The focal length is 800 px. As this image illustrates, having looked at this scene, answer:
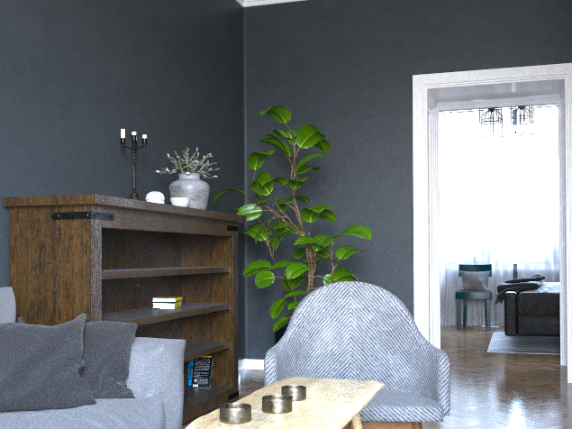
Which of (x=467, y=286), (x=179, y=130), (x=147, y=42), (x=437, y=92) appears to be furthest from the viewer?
(x=467, y=286)

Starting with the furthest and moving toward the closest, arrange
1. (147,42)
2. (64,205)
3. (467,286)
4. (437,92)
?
(467,286)
(437,92)
(147,42)
(64,205)

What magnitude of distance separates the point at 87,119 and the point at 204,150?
164 cm

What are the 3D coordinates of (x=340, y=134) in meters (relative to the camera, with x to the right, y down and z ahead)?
(0.43, -0.62, 6.32)

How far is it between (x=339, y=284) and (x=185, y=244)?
2.19 meters

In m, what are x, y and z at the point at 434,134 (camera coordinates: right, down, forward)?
(1.28, -0.69, 7.03)

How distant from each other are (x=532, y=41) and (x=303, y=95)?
1.74 meters

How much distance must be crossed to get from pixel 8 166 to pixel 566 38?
164 inches

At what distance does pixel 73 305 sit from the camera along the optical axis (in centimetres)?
331

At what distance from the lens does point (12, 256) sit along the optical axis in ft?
11.2

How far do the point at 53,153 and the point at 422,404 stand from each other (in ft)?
7.03

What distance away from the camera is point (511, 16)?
6.02 meters

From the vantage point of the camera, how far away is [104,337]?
9.28 feet

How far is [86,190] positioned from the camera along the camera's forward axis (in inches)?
161

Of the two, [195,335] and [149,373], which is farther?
[195,335]

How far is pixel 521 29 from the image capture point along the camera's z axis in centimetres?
599

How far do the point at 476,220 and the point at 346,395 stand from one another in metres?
8.65

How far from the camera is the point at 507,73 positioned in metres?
5.96

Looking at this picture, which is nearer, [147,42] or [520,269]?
[147,42]

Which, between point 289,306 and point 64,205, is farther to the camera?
point 289,306

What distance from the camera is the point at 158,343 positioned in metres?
2.94

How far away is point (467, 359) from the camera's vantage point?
7.06 m

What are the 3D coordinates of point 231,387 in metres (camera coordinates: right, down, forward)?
(-0.34, 1.08, 4.94)
